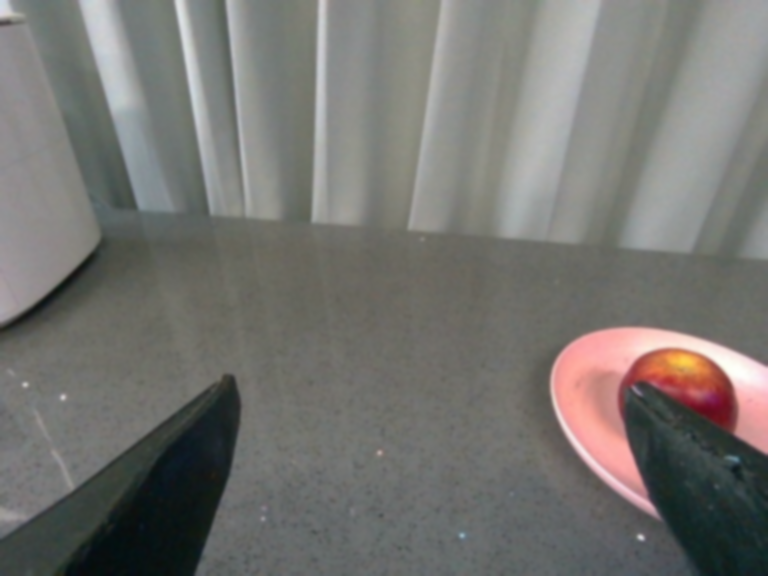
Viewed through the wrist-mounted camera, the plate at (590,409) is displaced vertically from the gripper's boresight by 229 mm down.
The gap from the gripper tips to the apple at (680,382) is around 335 mm.
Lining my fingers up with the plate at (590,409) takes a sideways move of 174 mm to the right.
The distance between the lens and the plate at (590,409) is 420 mm.
